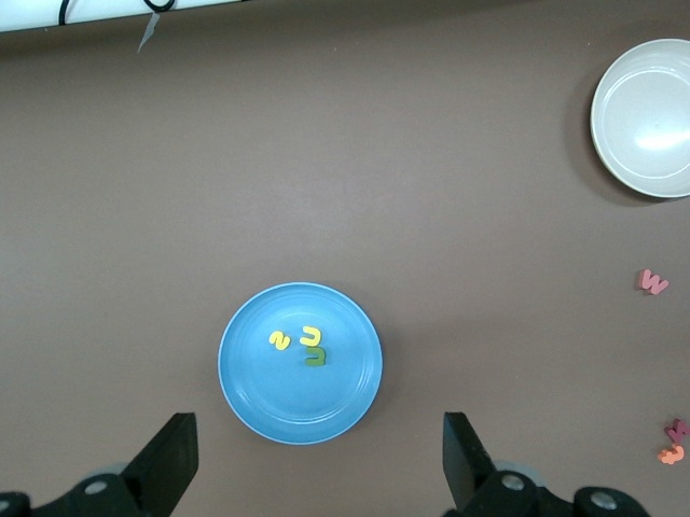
- the spot at (x=542, y=61) → the blue plate at (x=274, y=404) length: 55.2 cm
- camera range to the spot at (x=327, y=220): 52.6 cm
- distance from camera to the blue plate at (x=274, y=404): 51.8 cm
- the spot at (x=493, y=421) camera depth: 53.4 cm
- depth of the spot at (x=485, y=223): 53.2 cm
- sensor-to-spot at (x=542, y=61) distance: 53.1 cm
